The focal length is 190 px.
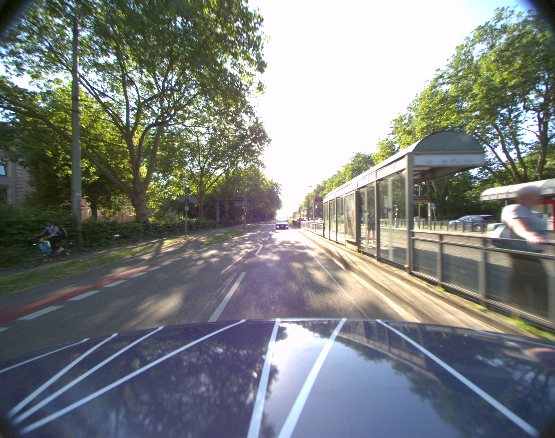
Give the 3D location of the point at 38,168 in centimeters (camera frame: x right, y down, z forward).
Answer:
(-2147, -473, 1742)

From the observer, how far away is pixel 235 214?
3853 cm

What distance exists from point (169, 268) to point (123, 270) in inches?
58.1

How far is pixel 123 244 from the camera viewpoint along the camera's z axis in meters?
11.7

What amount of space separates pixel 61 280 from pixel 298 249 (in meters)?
8.61

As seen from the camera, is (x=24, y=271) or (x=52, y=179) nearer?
(x=24, y=271)

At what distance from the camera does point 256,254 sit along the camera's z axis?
9067 mm

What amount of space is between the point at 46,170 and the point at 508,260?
28017mm

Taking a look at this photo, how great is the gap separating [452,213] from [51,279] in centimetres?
4154

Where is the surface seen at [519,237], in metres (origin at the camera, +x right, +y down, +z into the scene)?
(2.81, 0.19, 2.27)

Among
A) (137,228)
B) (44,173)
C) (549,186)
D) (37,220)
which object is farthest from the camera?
(44,173)

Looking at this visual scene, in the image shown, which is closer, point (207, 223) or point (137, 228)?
point (137, 228)

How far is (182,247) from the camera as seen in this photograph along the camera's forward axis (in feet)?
37.9

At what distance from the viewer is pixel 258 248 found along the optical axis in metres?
11.1

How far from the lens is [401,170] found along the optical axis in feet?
13.9

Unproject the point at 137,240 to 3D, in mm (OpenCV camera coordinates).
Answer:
(-9119, 1215, 12566)

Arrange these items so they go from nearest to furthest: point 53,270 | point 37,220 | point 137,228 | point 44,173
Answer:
point 53,270 → point 37,220 → point 137,228 → point 44,173

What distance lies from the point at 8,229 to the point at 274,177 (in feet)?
207

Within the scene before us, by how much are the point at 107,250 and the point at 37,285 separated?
5.85 m

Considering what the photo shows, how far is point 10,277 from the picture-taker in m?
5.83

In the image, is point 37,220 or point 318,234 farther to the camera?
point 318,234

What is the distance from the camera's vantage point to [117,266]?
724cm

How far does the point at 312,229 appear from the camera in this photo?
16.8 m
